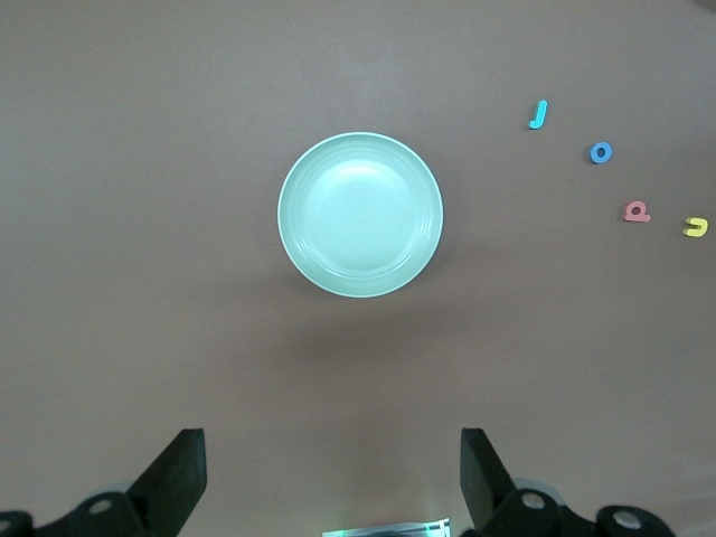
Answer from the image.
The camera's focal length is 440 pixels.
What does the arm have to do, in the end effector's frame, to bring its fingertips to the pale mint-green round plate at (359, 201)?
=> 0.3 in right; 4.6 in up; 15.0 in forward
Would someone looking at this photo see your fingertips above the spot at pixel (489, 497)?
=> Yes
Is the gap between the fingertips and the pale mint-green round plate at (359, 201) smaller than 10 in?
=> No
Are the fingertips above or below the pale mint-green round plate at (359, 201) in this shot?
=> Below
